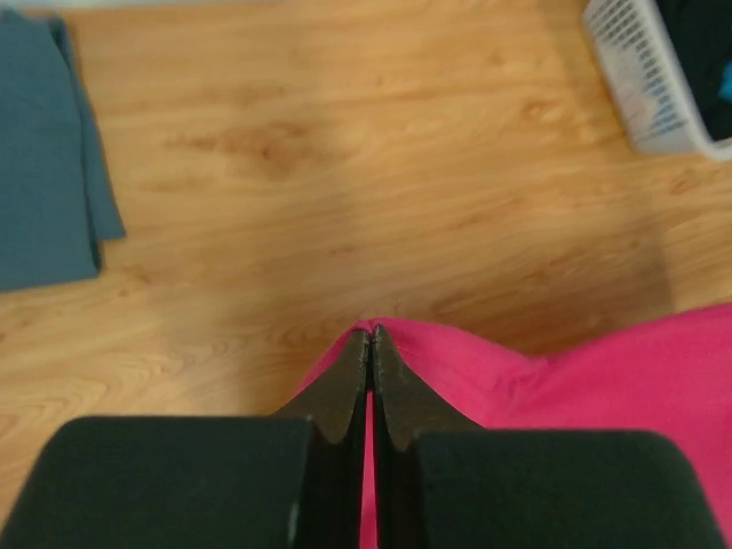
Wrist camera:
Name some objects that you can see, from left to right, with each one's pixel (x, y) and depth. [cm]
- blue-gray folded cloth: [57, 206], 34.3 cm
- white plastic basket: [639, 62], 47.9 cm

